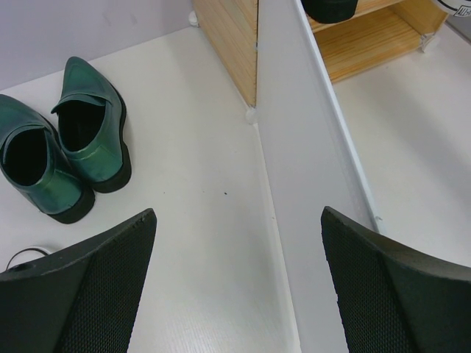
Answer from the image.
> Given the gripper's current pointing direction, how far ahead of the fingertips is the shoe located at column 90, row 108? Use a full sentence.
To be level with the shoe located at column 90, row 108, the gripper must still advance 31.3 cm.
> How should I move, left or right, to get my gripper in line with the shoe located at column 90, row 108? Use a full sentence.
Horizontally, the shoe located at column 90, row 108 is offset from the gripper to the left.
